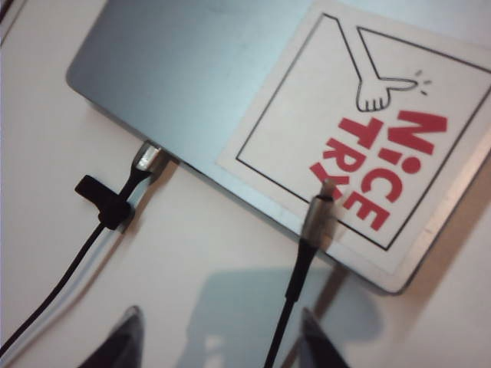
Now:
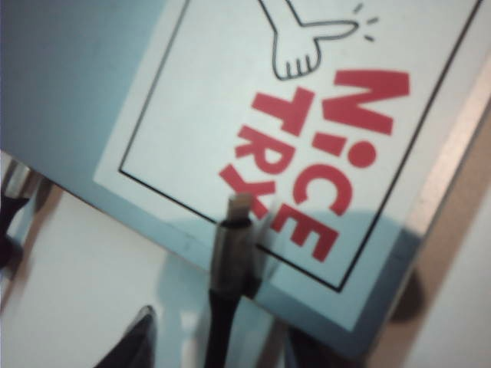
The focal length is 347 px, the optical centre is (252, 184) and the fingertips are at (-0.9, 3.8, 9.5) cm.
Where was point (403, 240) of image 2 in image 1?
[433, 221]
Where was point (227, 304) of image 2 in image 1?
[310, 251]
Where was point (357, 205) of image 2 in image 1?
[404, 196]
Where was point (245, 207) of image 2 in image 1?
[330, 190]
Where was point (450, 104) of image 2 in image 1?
[471, 140]
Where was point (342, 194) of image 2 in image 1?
[395, 189]
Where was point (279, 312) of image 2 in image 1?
[343, 260]
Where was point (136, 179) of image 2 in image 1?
[248, 165]
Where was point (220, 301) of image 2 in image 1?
[308, 247]
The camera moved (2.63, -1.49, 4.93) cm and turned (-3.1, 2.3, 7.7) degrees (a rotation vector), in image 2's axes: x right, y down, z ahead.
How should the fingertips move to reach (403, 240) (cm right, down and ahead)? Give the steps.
Match in image 1: (433, 221)
Lens distortion: small
Corrected for the turn = (433, 221) rotated by (3.1, -2.3, -7.7) degrees = (417, 179)
Shift in y = 179 - 240 = -61 px
Pixels from centre = 179 - 184 = -5 px
Depth = (focal length * move down - pixels from centre * move ahead) / shift = (347 * (-1.49) - (-5) * 4.93) / (-61) = (-517.03 - (-24.65)) / (-61) = -492.38 / (-61) = 8.1 cm
Right of the camera = (x - centre x) * depth / focal length = (403 - 252) * 8.1 / 347 = 3.5 cm
Down from the camera = (y - centre y) * depth / focal length = (240 - 184) * 8.1 / 347 = 1.3 cm
From the fingertips = (right, down, depth) - fingertips = (3.5, 1.3, 8.1) - (-0.9, 3.8, 9.5) = (4.4, -2.5, -1.4) cm
Would closing now pinch that exact spot? no
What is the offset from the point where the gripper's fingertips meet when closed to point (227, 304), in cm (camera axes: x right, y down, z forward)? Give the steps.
Match in image 1: (310, 251)
Lens distortion: small
Corrected for the turn = (310, 251) rotated by (3.1, -2.3, -7.7) degrees = (302, 224)
Shift in y = 224 - 304 = -80 px
Pixels from centre = 224 - 184 = 40 px
Depth = (focal length * move down - pixels from centre * move ahead) / shift = (347 * (-1.49) - 40 * 4.93) / (-80) = (-517.03 - 197.2) / (-80) = -714.23 / (-80) = 8.9 cm
Right of the camera = (x - centre x) * depth / focal length = (227 - 252) * 8.9 / 347 = -0.6 cm
Down from the camera = (y - centre y) * depth / focal length = (304 - 184) * 8.9 / 347 = 3.1 cm
From the fingertips = (right, down, depth) - fingertips = (-0.6, 3.1, 8.9) - (-0.9, 3.8, 9.5) = (0.3, -0.7, -0.6) cm
Would closing now pinch that exact spot? yes
